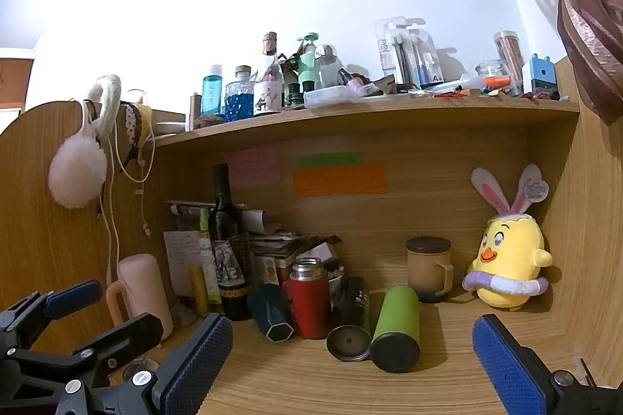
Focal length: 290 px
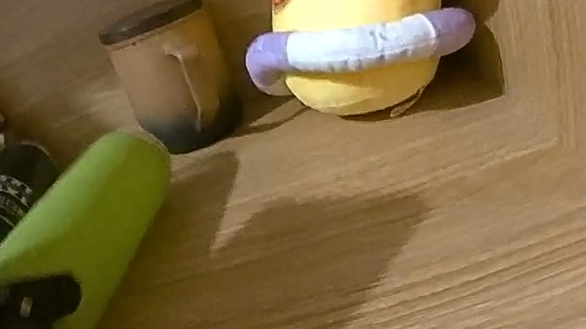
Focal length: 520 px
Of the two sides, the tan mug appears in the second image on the left.
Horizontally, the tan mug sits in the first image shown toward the right.
